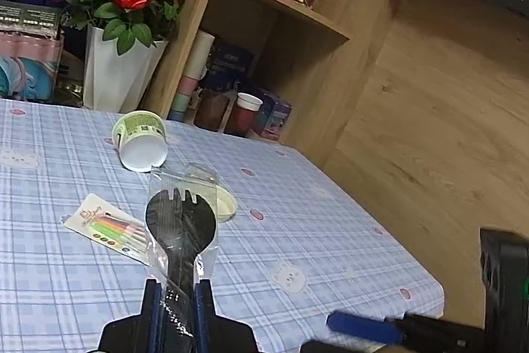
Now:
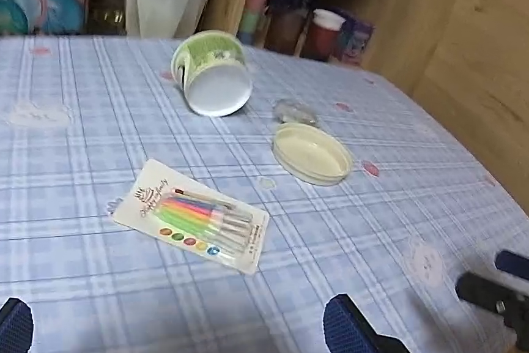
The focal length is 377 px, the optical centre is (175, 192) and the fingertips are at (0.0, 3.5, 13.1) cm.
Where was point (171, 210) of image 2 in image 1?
[101, 223]
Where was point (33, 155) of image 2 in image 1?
[14, 183]
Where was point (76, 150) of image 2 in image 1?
[42, 184]
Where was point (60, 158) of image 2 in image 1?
[32, 187]
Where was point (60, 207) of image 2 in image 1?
[31, 215]
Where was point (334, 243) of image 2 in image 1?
[214, 256]
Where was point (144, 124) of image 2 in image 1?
[89, 172]
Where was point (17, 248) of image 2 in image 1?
[3, 234]
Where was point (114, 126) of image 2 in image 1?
[68, 172]
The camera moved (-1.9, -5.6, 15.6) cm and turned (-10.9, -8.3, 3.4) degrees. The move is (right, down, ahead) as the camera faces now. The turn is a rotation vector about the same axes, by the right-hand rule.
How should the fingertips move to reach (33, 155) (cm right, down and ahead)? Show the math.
In image 1: (14, 183)
Lens distortion: too large to triangulate
Depth ≈ 30.4 cm
Right of the camera ≈ -12.1 cm
Down from the camera ≈ -3.2 cm
Offset = (right, down, depth) - fingertips = (-12.1, -3.2, 30.4) - (0.0, 3.5, 13.1) = (-12.1, -6.7, 17.3) cm
Would closing now pinch that exact spot? no
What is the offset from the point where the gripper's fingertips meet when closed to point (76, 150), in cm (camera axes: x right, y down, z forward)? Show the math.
In image 1: (42, 184)
Lens distortion: small
Without the rotation = (42, 184) rotated by (10.9, 8.3, -3.4) degrees = (97, 119)
Shift in y = 119 - 150 = -31 px
Pixels from centre = 119 - 192 = -73 px
Depth = (focal length × move down - pixels from centre × move ahead) / shift = (377 × (-5.6) - (-73) × 15.6) / (-31) = (-2111.2 - (-1138.8)) / (-31) = -972.4 / (-31) = 31.4 cm
Right of the camera ≈ -8.4 cm
Down from the camera ≈ -3.6 cm
Offset = (right, down, depth) - fingertips = (-8.4, -3.6, 31.4) - (0.0, 3.5, 13.1) = (-8.4, -7.1, 18.3) cm
Would closing now pinch that exact spot? no
